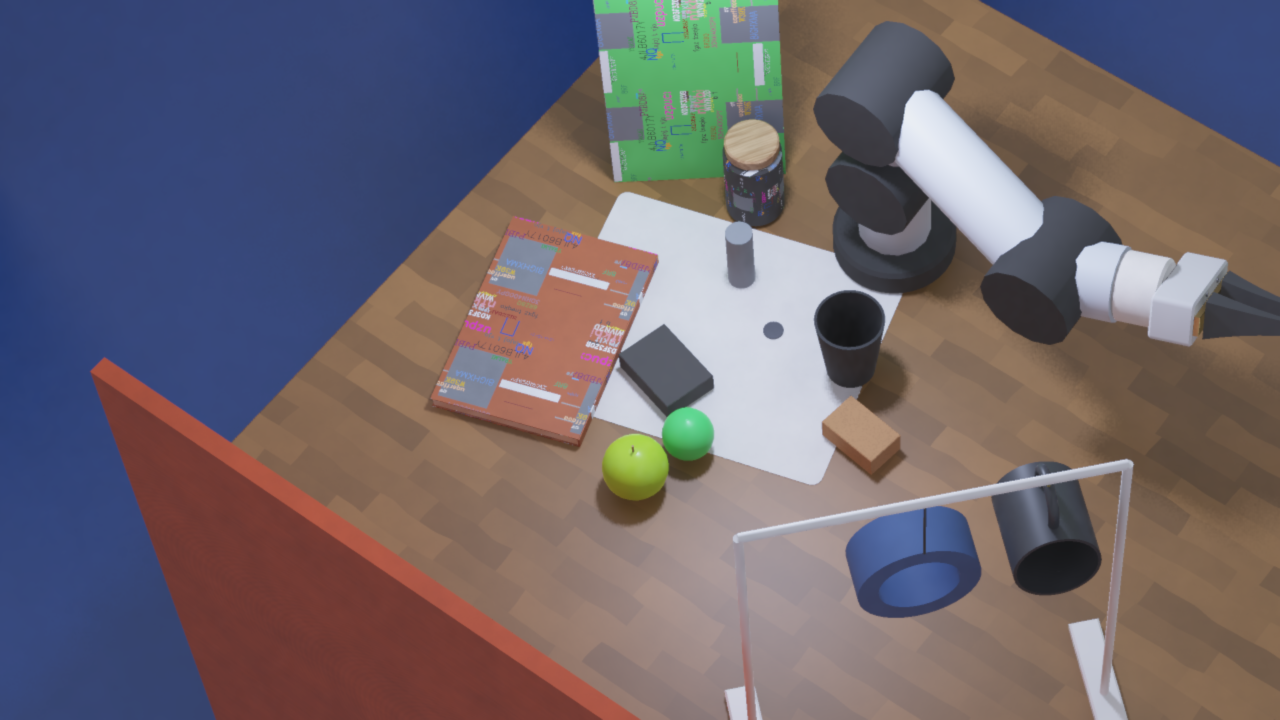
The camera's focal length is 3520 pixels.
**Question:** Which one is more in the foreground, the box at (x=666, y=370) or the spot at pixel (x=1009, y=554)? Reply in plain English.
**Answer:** The spot at pixel (x=1009, y=554) is nearer.

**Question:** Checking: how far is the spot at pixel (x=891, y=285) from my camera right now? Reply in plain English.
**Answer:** 367 centimetres or so.

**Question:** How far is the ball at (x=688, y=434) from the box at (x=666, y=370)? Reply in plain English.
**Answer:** Somewhere around 10 centimetres.

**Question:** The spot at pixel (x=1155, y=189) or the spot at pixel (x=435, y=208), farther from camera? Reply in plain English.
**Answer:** The more distant is the spot at pixel (x=435, y=208).

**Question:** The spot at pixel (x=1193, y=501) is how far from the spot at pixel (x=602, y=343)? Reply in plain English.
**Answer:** approx 63 centimetres

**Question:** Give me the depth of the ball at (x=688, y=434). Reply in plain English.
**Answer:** Depth: 355 centimetres.

